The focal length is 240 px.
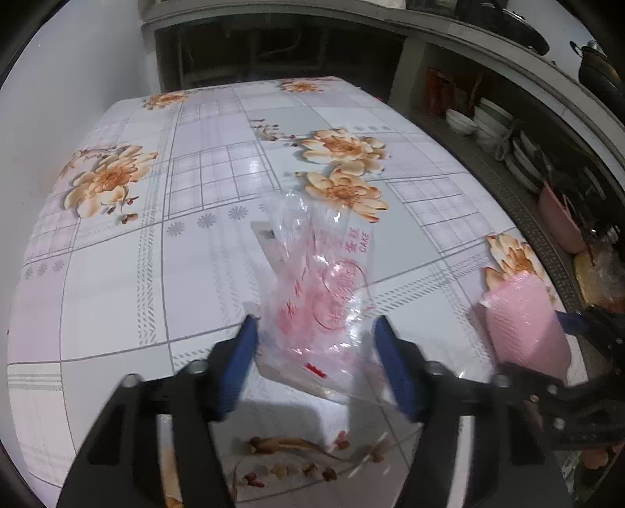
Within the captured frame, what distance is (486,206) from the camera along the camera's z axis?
22.6cm

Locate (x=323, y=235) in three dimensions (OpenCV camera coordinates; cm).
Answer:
(0.8, -1.8, 16.4)

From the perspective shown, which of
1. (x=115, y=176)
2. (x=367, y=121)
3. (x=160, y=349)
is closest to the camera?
(x=160, y=349)

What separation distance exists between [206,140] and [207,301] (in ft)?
0.666

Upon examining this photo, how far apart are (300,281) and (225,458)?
0.365ft

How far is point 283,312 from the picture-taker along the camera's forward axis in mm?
131

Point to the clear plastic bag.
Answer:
(324,289)

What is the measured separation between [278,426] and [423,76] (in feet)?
3.577

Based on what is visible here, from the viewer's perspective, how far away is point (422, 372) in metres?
0.073

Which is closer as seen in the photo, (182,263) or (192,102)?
(182,263)

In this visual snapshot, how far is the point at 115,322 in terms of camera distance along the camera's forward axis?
11.5 cm

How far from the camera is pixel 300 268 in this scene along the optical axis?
0.147m

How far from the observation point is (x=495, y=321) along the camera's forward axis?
130 millimetres

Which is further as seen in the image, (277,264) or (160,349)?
(277,264)

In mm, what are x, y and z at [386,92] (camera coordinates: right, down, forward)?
(364, -829, 927)

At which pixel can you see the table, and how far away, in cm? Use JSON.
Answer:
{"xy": [117, 281], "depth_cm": 13.0}

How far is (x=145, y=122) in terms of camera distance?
0.271m

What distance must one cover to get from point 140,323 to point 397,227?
0.655ft

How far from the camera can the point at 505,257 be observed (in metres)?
0.182
